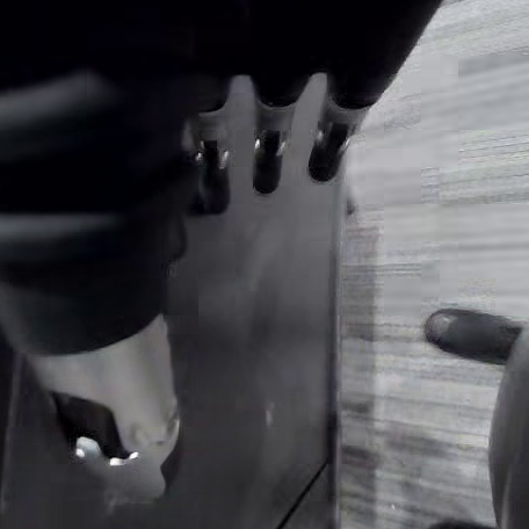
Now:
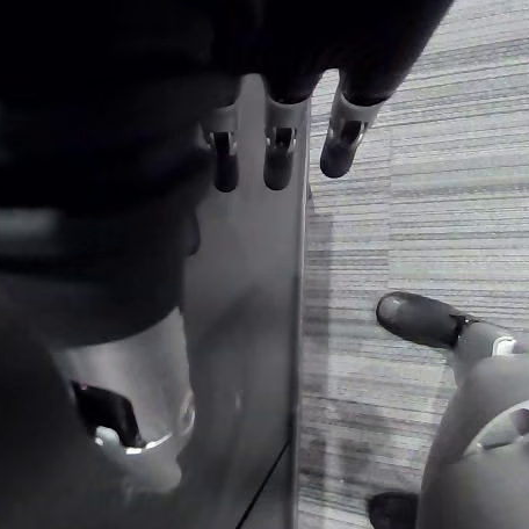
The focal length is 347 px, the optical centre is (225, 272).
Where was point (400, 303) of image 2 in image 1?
[452, 320]
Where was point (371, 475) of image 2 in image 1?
[425, 502]
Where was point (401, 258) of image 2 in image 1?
[454, 270]
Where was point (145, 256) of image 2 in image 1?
on the gripper
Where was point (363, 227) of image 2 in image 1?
[410, 239]
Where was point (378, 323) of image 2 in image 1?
[428, 340]
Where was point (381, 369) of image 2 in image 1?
[432, 389]
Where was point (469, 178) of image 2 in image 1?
out of view
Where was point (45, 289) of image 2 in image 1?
on the gripper
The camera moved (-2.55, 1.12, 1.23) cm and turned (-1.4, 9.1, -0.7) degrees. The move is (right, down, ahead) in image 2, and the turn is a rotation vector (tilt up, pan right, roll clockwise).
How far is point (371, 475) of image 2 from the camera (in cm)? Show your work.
Match in image 1: (425, 502)
Lens distortion: small
Corrected for the turn = (425, 502) rotated by (1.4, -9.1, 0.7) degrees = (352, 476)
Disparity in x = 352 - 371 = -19 px
Pixels from centre = 352 - 225 = 127 px
Depth = (focal length * move right - pixels from centre * move ahead) / disparity = (347 * (-2.55) - 127 * 1.23) / (-19) = (-884.85 - 156.21) / (-19) = -1041.06 / (-19) = 54.8 cm
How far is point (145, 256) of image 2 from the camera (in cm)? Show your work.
Match in image 1: it moves with the camera, so can't triangulate
Depth ≈ 6.1 cm
